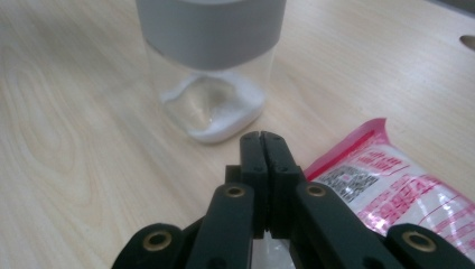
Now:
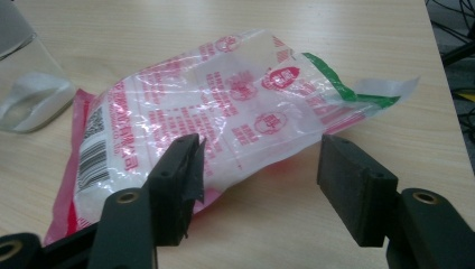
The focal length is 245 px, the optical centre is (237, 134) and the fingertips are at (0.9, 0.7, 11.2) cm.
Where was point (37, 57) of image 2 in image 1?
[261, 66]
